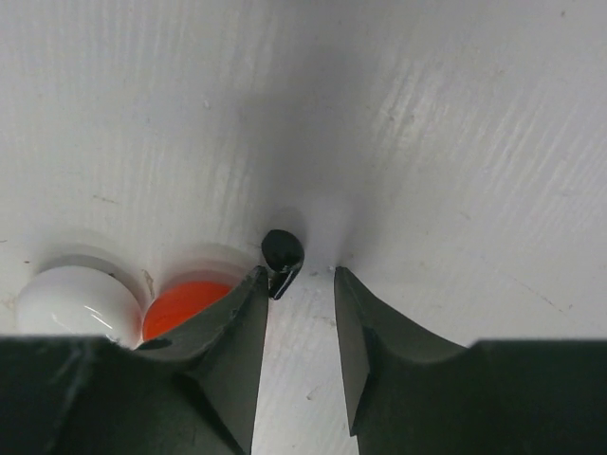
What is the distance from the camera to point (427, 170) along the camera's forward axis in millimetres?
131

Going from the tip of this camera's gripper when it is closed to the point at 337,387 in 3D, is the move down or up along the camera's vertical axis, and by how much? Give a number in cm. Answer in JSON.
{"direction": "down", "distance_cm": 6.2}

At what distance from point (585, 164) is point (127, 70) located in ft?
0.519

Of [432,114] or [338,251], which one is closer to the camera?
[432,114]

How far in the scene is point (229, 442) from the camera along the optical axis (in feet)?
0.261

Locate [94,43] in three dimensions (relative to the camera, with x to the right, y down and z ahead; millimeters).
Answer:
(-66, -58, 114)

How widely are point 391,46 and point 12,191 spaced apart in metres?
0.146

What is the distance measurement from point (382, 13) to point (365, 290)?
8.3 cm

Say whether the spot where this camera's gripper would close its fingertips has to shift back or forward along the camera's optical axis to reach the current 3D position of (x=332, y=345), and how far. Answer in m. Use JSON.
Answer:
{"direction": "forward", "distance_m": 0.023}

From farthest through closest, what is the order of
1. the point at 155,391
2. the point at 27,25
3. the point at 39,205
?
the point at 39,205 → the point at 27,25 → the point at 155,391

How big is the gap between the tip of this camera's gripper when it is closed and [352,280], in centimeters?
3.0

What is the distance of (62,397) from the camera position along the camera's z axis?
0.031 m

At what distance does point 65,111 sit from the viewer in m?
0.124

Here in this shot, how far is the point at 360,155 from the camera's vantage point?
0.129 meters

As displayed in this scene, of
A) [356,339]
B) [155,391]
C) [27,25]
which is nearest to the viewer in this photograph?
[155,391]

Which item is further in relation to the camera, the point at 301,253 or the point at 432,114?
the point at 301,253

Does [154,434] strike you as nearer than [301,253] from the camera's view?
Yes

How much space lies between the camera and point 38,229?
0.147 meters

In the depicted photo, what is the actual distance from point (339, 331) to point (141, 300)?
0.090m

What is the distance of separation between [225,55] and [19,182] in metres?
0.093

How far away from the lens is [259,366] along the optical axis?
0.125 metres

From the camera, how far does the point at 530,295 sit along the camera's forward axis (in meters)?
0.155

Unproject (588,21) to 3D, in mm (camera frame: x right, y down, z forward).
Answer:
(83, -61, 107)

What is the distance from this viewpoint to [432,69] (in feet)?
0.377

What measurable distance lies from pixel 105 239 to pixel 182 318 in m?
0.045

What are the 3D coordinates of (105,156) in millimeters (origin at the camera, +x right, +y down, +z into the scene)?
(-71, -26, 131)

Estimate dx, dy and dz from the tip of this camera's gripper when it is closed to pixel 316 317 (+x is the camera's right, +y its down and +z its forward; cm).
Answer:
(0.6, 2.1, 1.5)
